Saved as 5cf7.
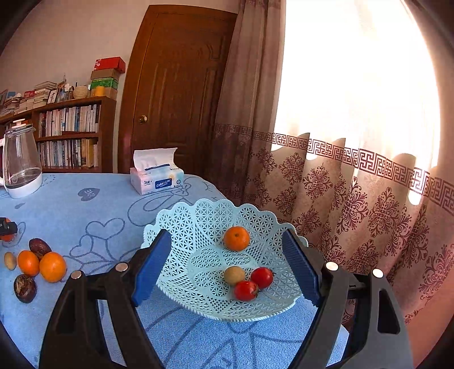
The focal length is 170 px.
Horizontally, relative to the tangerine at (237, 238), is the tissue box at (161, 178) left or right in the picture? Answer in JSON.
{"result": "left"}
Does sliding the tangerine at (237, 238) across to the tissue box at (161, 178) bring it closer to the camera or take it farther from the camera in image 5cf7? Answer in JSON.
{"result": "farther"}
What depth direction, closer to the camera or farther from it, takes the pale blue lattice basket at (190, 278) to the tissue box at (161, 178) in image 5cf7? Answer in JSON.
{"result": "farther"}
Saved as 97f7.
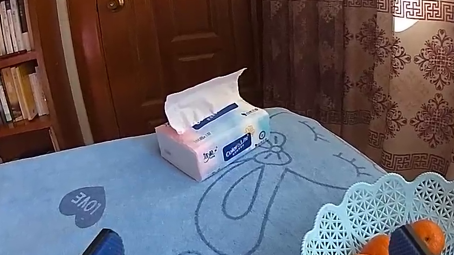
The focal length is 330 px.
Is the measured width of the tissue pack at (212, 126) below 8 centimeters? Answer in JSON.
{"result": false}
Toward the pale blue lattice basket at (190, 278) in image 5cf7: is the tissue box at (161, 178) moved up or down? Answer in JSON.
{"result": "down"}
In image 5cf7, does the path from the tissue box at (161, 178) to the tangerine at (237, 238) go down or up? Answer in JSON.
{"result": "down"}
